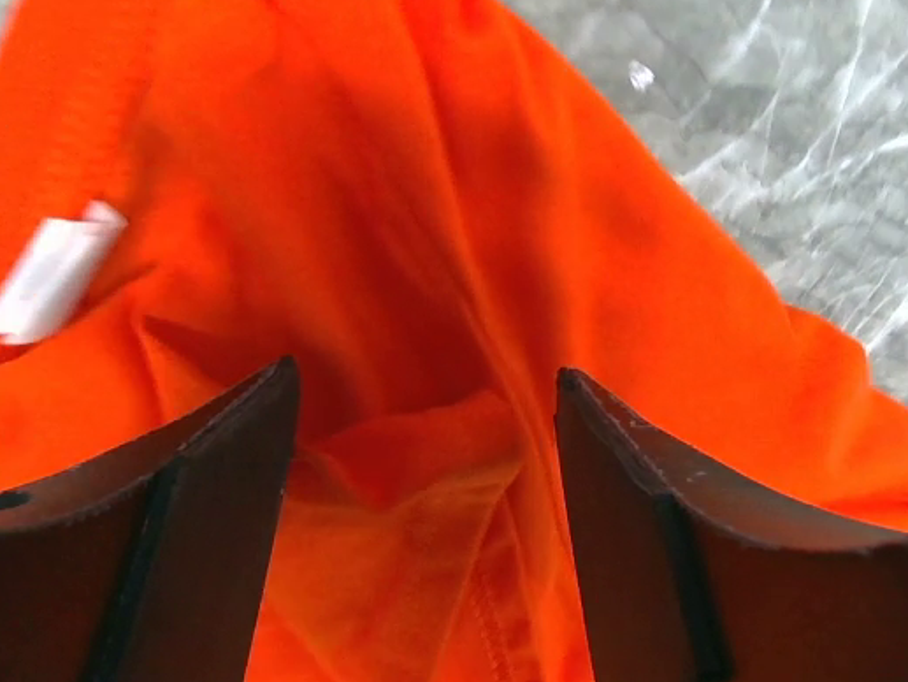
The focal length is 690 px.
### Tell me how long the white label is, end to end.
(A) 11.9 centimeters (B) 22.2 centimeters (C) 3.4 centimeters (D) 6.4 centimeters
(C) 3.4 centimeters

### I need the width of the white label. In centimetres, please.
1.4 centimeters

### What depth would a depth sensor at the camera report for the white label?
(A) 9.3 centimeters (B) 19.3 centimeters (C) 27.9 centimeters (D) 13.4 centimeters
(D) 13.4 centimeters

